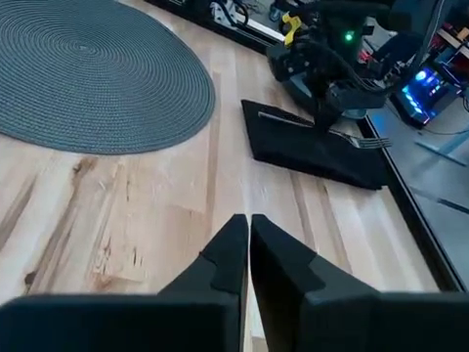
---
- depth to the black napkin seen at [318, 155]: 46.4 centimetres.
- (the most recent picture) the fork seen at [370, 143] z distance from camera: 56.7 centimetres.
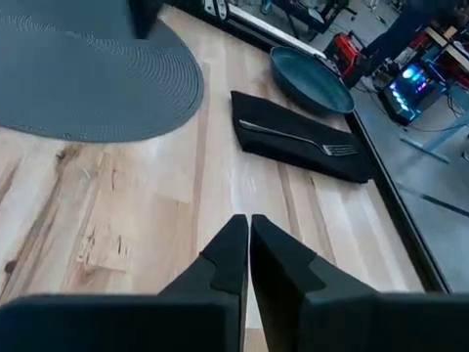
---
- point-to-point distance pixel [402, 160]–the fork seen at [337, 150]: 269.6 centimetres.
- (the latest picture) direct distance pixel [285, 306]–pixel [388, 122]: 365.0 centimetres.
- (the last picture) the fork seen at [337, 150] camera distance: 50.5 centimetres.
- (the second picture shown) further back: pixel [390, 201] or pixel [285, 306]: Pixel [390, 201].
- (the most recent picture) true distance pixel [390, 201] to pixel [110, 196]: 40.5 centimetres.
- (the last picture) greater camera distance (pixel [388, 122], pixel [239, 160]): Pixel [388, 122].
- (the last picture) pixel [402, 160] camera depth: 285.6 centimetres.
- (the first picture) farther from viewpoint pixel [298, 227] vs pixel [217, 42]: Pixel [217, 42].
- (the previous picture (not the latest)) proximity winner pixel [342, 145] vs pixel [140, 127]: Pixel [140, 127].
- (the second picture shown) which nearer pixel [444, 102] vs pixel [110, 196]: Pixel [110, 196].
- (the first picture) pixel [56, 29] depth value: 40.4 centimetres.
